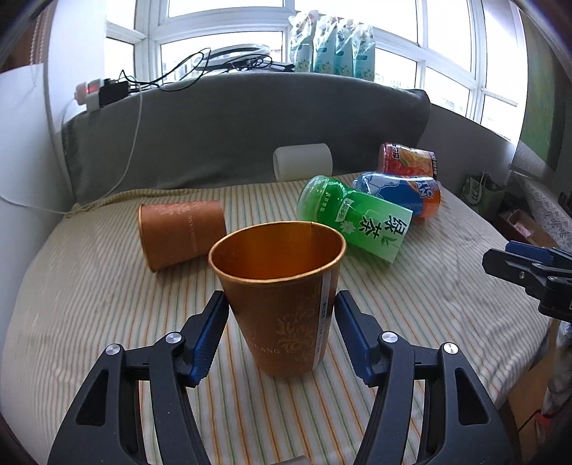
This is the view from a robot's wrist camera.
Depth estimate for the striped cream mattress cover, please. Answer in centimeters. -> 17.9cm
Before I go further, how long is the white cylinder seen at (295, 162)? Answer in centimeters. -> 10.6cm
please estimate depth for the green tea bottle
Answer in centimeters. -> 19.8cm
